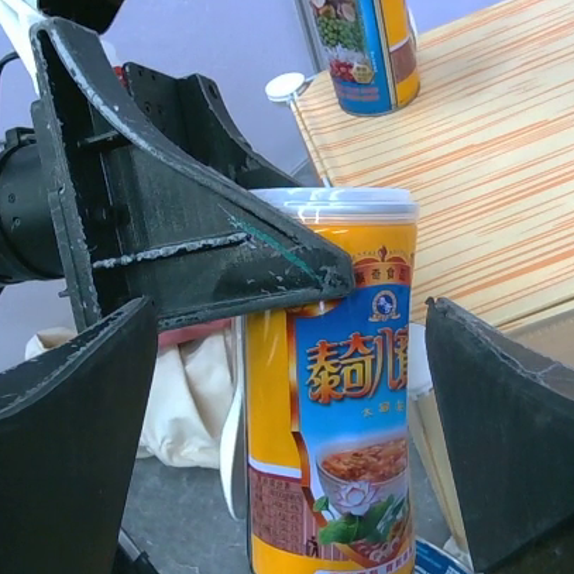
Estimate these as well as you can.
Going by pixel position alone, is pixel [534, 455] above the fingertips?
no
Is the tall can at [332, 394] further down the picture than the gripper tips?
yes
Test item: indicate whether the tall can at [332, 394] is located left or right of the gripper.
right
